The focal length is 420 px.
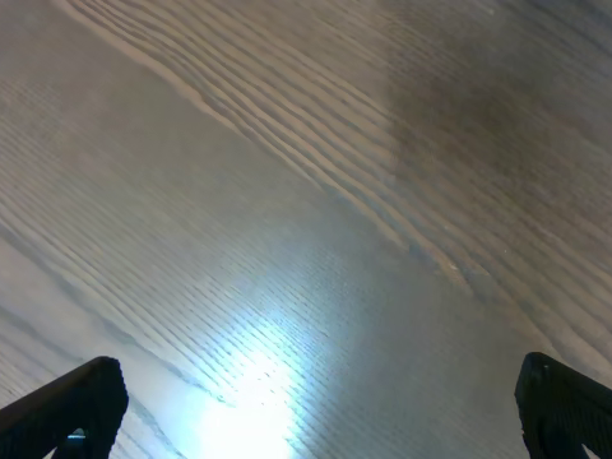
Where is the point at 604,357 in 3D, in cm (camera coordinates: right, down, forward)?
(22.0, 9.4, 29.8)

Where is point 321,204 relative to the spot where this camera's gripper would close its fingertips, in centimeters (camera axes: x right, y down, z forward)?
(1.2, -5.3, 23.1)

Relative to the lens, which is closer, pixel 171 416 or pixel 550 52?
pixel 550 52

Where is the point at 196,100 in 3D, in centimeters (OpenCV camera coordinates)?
(-8.9, -10.6, 34.0)

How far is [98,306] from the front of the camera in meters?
0.353

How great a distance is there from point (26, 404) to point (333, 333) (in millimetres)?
270

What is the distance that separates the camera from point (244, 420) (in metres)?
0.335

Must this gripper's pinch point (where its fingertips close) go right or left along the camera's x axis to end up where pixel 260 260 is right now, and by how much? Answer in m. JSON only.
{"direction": "left", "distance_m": 0.036}

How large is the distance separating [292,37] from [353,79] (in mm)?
60

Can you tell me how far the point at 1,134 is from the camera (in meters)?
0.365

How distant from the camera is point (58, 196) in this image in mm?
358

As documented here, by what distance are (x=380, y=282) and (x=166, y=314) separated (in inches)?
6.99

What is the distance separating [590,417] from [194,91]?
33.8 centimetres

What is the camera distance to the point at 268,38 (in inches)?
13.08

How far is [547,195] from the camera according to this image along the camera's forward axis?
0.303 meters

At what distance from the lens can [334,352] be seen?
1.066 ft

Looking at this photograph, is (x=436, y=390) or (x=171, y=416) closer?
(x=436, y=390)

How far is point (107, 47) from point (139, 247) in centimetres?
17.3

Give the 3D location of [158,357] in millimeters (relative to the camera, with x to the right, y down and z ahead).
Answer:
(-123, 107, 345)

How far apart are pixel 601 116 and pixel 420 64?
13.7cm

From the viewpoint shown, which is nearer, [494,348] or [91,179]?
[494,348]

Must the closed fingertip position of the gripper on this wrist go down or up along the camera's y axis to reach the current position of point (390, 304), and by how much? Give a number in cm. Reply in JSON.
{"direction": "down", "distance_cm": 2.4}

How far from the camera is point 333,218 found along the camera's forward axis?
32.5 centimetres

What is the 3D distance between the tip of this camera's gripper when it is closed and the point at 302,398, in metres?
0.254

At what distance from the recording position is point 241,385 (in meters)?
0.335
